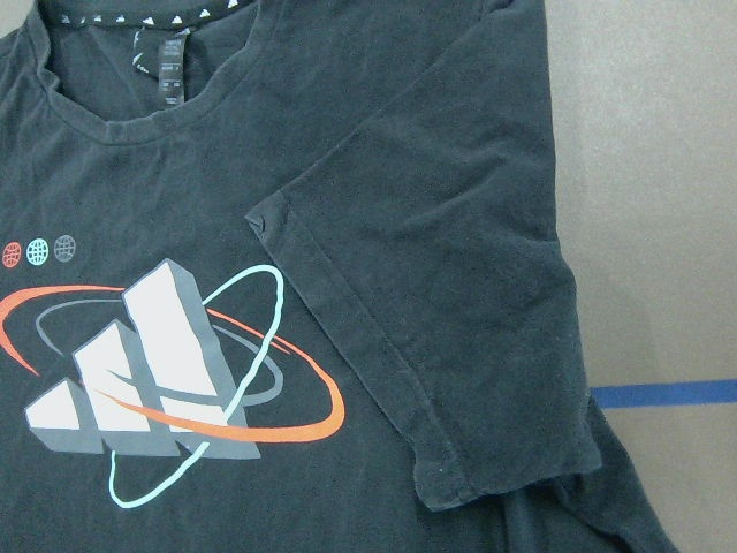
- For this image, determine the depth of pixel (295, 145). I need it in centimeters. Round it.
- Around 30 cm.
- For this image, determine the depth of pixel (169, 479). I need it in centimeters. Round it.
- Around 30 cm.
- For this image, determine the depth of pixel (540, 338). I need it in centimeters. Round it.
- Around 23 cm.
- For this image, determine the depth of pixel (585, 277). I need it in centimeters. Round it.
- Around 25 cm.
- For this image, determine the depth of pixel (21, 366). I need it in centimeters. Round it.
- Around 34 cm.
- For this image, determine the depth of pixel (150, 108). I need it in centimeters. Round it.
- Around 33 cm.
